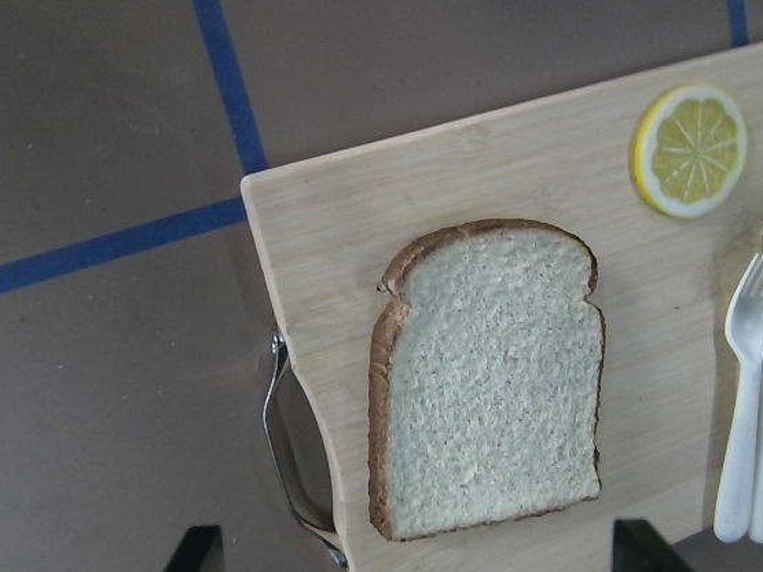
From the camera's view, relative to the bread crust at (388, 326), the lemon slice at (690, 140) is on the right.
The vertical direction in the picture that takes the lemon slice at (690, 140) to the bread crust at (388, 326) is down.
